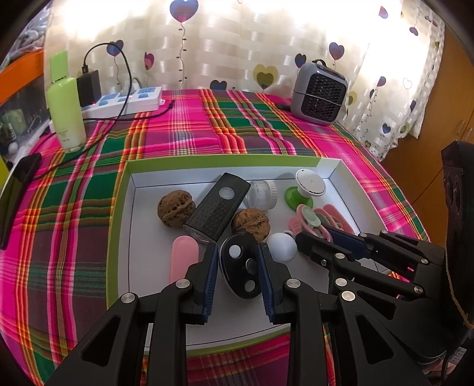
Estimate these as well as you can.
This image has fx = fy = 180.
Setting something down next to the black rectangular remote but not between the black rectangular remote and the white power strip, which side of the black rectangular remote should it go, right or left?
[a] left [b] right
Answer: [b] right
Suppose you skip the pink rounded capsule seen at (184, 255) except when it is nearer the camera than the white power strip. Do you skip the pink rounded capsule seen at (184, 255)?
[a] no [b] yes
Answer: [a] no
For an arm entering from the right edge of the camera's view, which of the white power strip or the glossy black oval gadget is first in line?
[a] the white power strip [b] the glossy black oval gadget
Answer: [b] the glossy black oval gadget
